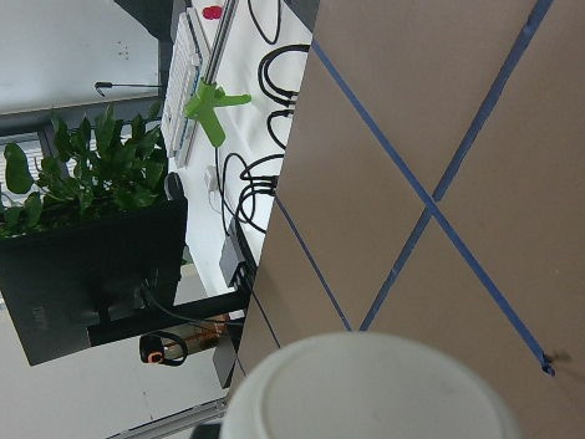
From where the picture was taken, the spot at x=539, y=228 is about 0.392 m away.
Between the spot at x=16, y=266 and the spot at x=457, y=239, the object deeper in the scene is the spot at x=16, y=266.
From the look of it, the spot at x=360, y=320 is 0.650 m from the camera.
When the spot at x=444, y=50 and the spot at x=247, y=433 are compared by camera distance, the farther is the spot at x=444, y=50.
In this image, the depth of the spot at x=318, y=229 is roughly 0.700 m.
